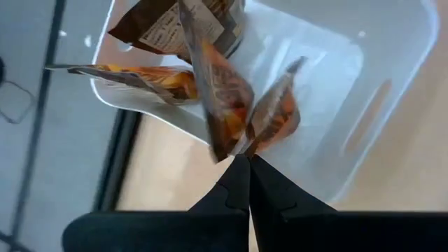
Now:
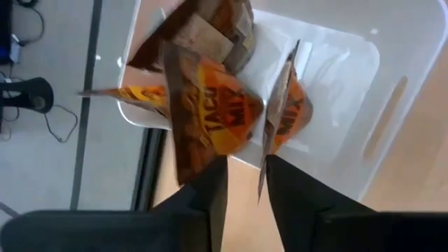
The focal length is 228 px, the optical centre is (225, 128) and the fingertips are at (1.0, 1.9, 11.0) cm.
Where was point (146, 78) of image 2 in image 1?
[124, 57]
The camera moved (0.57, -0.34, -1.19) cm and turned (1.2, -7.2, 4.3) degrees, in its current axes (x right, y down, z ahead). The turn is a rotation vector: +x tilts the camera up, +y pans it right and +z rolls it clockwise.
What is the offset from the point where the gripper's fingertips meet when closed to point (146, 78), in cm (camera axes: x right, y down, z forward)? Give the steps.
Match in image 1: (124, 57)
Lens distortion: small
Corrected for the turn = (124, 57) rotated by (-1.2, 7.2, -4.3) degrees = (153, 72)
Shift in x = 153 - 146 = 7 px, too small to triangulate
Depth: about 19.7 cm
Right of the camera = (x - centre x) * depth / focal length = (146 - 225) * 19.7 / 228 = -6.8 cm
Down from the camera = (y - centre y) * depth / focal length = (78 - 128) * 19.7 / 228 = -4.3 cm
Offset = (right, down, depth) - fingertips = (-6.8, -4.3, 19.7) - (1.0, 1.9, 11.0) = (-7.8, -6.2, 8.7) cm
Between the fingers? no
